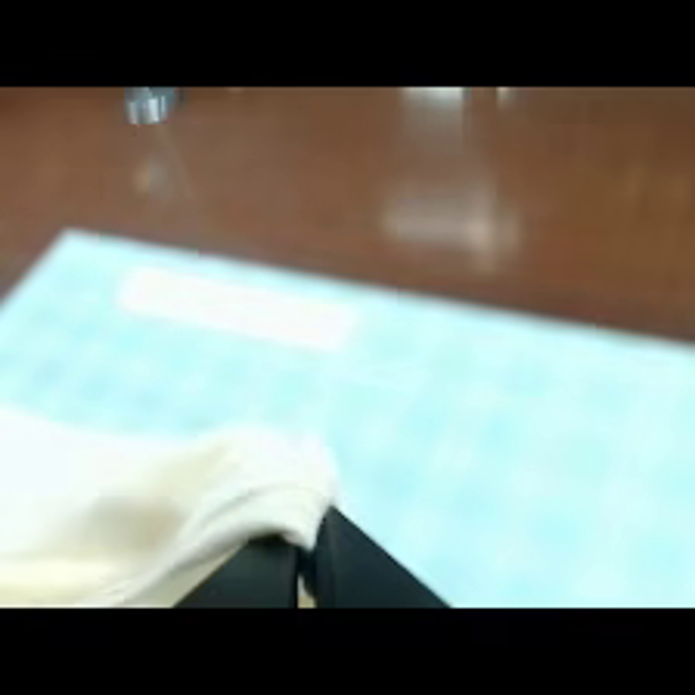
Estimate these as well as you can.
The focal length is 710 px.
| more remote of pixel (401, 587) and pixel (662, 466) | Pixel (662, 466). |
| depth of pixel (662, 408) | 64.2 cm. |
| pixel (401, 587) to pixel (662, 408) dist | 58.7 cm. |
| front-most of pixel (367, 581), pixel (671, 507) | Pixel (367, 581). |
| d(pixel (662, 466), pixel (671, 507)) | 3.7 cm. |
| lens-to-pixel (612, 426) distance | 64.5 cm. |
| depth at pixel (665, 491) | 60.2 cm. |
